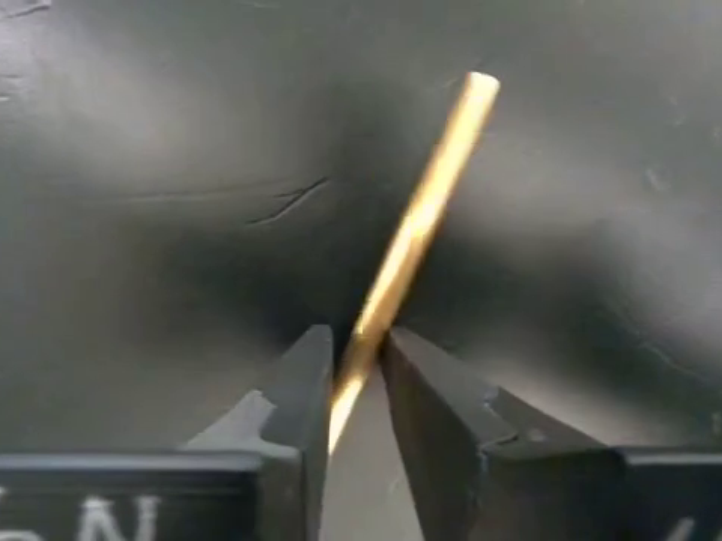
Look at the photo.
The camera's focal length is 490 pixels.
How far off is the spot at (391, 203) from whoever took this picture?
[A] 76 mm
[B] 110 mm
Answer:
[B] 110 mm
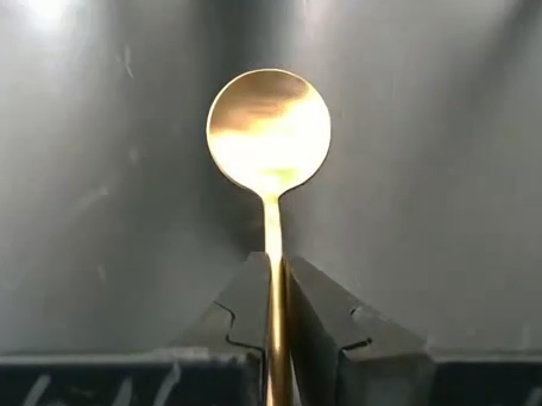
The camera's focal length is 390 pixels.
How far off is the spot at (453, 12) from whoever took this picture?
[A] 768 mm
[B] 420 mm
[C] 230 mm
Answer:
[C] 230 mm
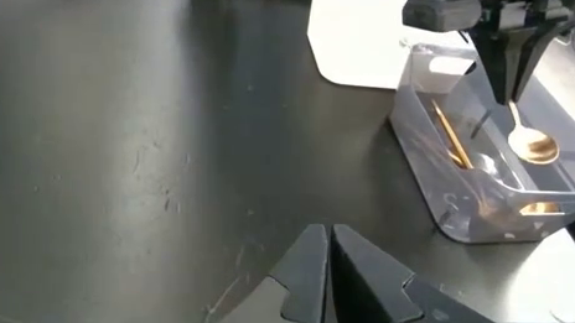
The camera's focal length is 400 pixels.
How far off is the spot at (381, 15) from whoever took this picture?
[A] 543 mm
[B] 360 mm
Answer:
[A] 543 mm
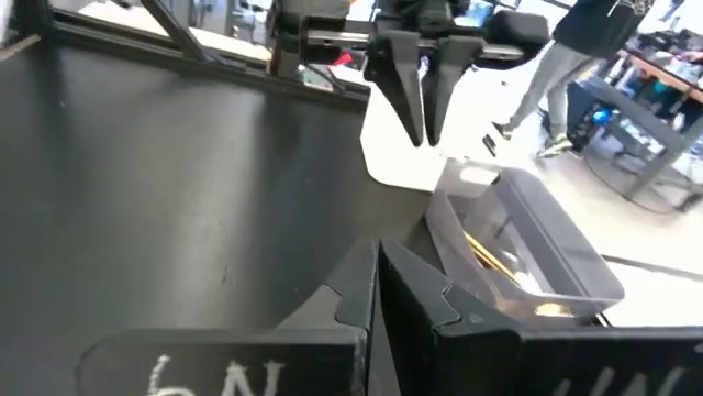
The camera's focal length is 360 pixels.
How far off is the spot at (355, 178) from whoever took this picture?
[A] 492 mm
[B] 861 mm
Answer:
[A] 492 mm
